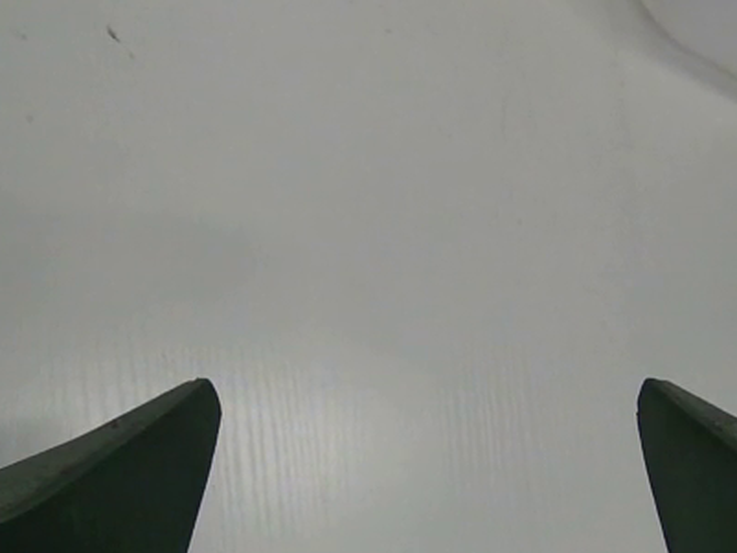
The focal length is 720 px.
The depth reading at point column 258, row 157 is 32.4 centimeters.
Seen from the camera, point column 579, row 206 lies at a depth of 40.9 centimeters.
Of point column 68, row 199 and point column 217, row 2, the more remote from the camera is point column 217, row 2.
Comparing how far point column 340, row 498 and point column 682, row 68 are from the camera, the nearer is point column 340, row 498.
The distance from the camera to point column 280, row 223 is 32.1 centimeters.
